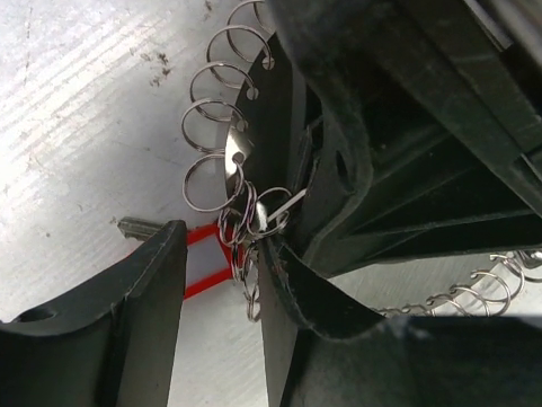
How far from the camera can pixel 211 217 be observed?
0.538 ft

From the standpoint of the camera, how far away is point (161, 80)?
0.487 feet

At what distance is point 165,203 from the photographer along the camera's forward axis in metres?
0.159

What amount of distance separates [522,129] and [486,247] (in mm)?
61

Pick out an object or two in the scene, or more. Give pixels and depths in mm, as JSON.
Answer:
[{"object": "red tag", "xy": [205, 256], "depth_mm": 167}]

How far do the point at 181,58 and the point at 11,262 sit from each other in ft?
0.303

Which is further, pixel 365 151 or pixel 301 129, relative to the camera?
pixel 301 129

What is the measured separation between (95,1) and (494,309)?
0.689 ft

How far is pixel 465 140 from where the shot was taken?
0.068m

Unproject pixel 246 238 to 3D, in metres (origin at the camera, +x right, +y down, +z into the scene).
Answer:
(-0.009, 0.012, 0.159)

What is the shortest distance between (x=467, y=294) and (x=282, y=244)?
122 mm

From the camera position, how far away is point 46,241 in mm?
150

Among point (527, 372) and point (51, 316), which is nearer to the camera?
point (527, 372)

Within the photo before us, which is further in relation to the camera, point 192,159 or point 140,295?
point 192,159

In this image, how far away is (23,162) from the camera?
0.142 meters

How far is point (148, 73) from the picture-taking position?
0.147m

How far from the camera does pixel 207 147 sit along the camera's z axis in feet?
0.519

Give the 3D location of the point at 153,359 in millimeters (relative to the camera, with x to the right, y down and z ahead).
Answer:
(-24, 32, 91)
